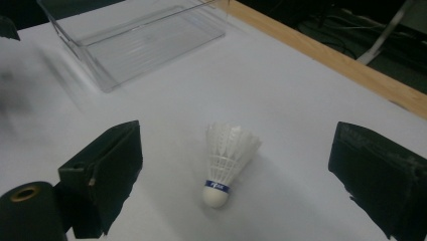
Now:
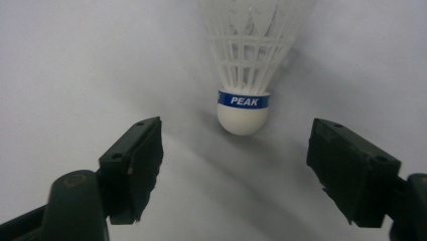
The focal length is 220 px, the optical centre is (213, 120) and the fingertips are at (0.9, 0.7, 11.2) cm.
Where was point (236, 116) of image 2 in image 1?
[212, 192]
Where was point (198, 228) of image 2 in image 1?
out of view
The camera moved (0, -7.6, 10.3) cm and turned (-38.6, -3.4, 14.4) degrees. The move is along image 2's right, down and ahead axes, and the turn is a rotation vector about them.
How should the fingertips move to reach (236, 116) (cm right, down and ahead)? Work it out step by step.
In image 1: (212, 192)
Lens distortion: small
Without the rotation = (212, 192) rotated by (38.6, 3.4, -14.4) degrees = (224, 36)
Disparity in y = 36 - 116 = -80 px
Pixels from centre = 36 - 120 = -84 px
Depth = (focal length * move down - pixels from centre * move ahead) / disparity = (220 * (-7.6) - (-84) * 10.3) / (-80) = (-1672 - (-865.2)) / (-80) = -806.8 / (-80) = 10.1 cm
Right of the camera = (x - centre x) * depth / focal length = (236 - 213) * 10.1 / 220 = 1.1 cm
Down from the camera = (y - centre y) * depth / focal length = (116 - 120) * 10.1 / 220 = -0.2 cm
Offset = (right, down, depth) - fingertips = (1.1, -0.2, 10.1) - (0.9, 0.7, 11.2) = (0.2, -0.9, -1.1) cm
Between the fingers? maybe
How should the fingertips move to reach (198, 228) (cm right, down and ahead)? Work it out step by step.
In image 1: out of view, so can't triangulate
Depth: about 13.0 cm
Right of the camera = (x - centre x) * depth / focal length = (198 - 213) * 13.0 / 220 = -0.9 cm
Down from the camera = (y - centre y) * depth / focal length = (228 - 120) * 13.0 / 220 = 6.4 cm
Offset = (right, down, depth) - fingertips = (-0.9, 6.4, 13.0) - (0.9, 0.7, 11.2) = (-1.8, 5.7, 1.8) cm
Between the fingers? no
